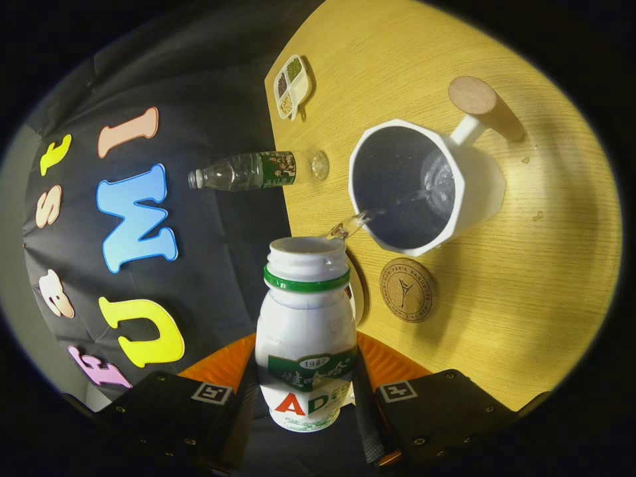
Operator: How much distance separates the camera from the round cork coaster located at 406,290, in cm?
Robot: Looks like 22.1 centimetres.
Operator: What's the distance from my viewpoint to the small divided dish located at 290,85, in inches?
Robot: I'd estimate 13.6 inches.
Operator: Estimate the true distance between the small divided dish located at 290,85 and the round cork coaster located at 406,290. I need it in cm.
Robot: They're about 47.9 centimetres apart.
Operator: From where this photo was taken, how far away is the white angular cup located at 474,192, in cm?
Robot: About 7.3 centimetres.
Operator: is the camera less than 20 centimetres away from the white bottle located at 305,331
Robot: yes
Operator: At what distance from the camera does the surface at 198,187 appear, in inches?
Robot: That's 10.3 inches.
